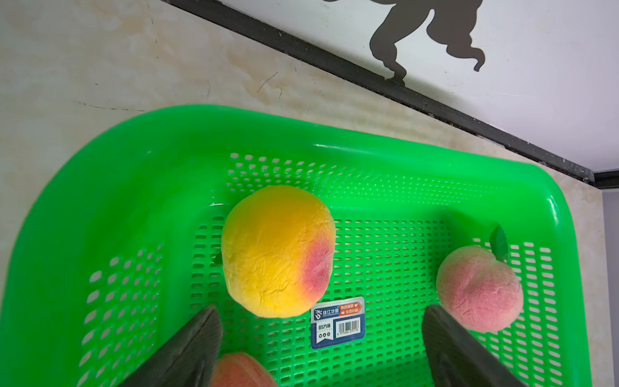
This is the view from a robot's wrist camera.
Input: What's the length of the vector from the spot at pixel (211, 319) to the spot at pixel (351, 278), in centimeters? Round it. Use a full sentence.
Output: A string stretched from the spot at pixel (211, 319) to the spot at pixel (351, 278) would measure 15 cm.
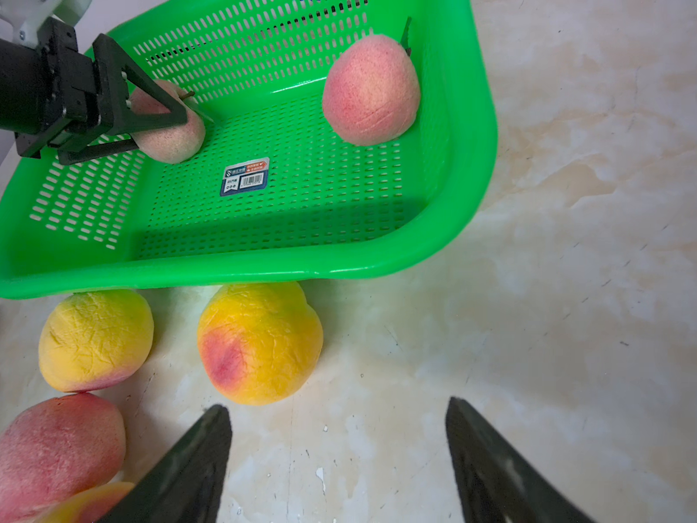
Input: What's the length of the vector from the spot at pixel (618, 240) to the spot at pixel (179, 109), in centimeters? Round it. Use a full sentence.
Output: A string stretched from the spot at pixel (618, 240) to the spot at pixel (179, 109) would measure 37 cm.
